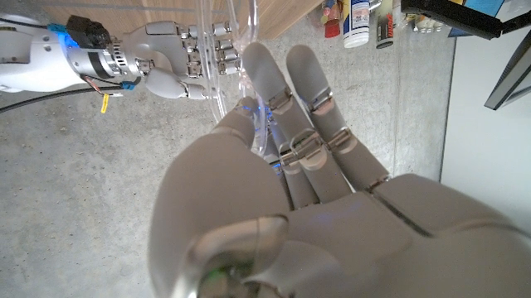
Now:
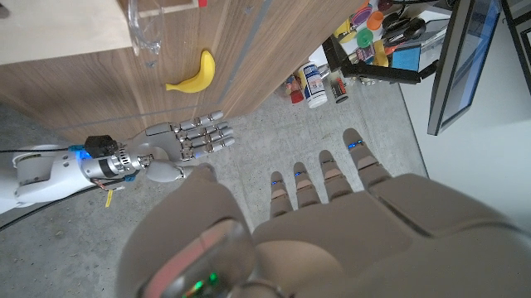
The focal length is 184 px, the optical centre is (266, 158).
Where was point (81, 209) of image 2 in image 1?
[84, 110]
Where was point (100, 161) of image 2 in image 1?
[90, 53]
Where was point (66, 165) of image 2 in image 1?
[48, 49]
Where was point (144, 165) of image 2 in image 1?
[143, 72]
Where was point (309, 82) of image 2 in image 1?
[352, 11]
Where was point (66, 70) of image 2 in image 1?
out of view
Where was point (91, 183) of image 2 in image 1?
[82, 80]
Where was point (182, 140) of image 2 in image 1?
[189, 50]
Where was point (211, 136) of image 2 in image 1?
[226, 53]
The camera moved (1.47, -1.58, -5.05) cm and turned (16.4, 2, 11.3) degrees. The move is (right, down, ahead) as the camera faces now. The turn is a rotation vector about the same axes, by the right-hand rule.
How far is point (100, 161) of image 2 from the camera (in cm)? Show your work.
In image 1: (90, 53)
Lens distortion: small, but non-square pixels can throw off triangulation
Depth ≈ 33.2 cm
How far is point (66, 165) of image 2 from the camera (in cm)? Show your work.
In image 1: (48, 49)
Lens distortion: small, but non-square pixels can throw off triangulation
Depth ≈ 31.8 cm
